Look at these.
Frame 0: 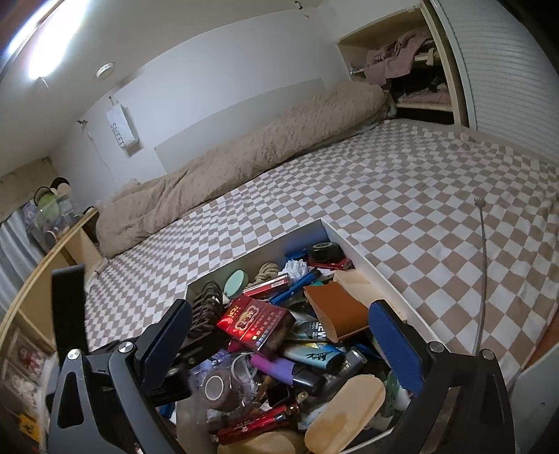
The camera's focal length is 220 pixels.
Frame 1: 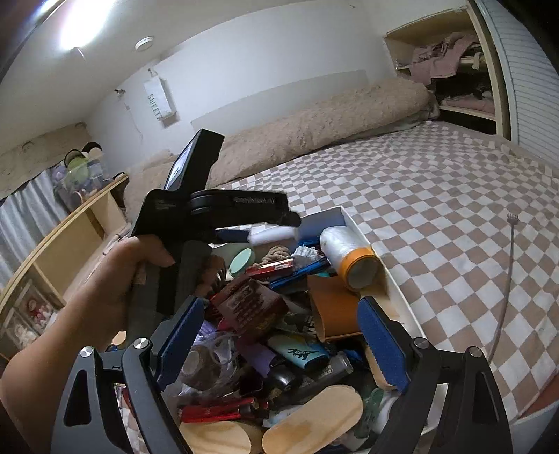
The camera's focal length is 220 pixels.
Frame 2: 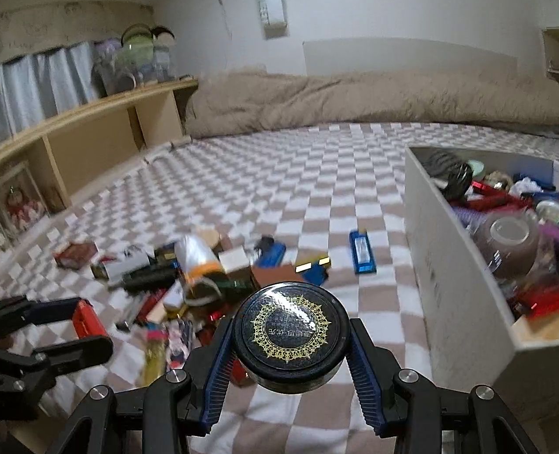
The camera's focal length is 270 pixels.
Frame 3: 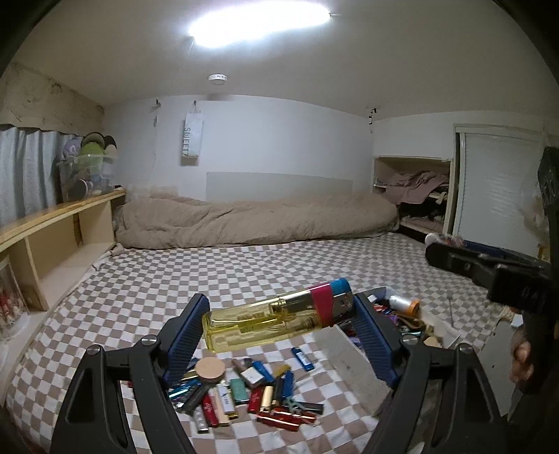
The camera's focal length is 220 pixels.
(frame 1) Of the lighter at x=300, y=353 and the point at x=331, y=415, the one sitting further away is the lighter at x=300, y=353.
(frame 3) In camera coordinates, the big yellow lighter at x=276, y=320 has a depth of 9.9 centimetres.
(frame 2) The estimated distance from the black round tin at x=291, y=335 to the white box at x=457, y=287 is 10.7 centimetres.
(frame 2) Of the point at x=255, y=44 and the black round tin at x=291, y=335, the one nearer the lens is the black round tin at x=291, y=335.
